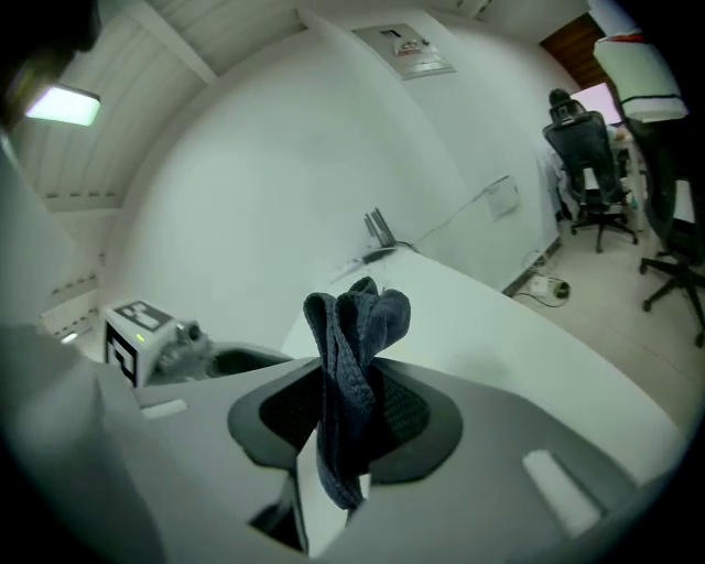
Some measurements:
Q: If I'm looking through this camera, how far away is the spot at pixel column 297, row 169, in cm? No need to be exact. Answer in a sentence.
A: The spot at pixel column 297, row 169 sits 90 centimeters from the camera.
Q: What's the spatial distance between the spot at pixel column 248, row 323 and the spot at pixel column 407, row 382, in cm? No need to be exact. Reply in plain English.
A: Straight-line distance, the spot at pixel column 248, row 323 to the spot at pixel column 407, row 382: 144 centimeters.
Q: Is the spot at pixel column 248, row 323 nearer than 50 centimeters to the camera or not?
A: no
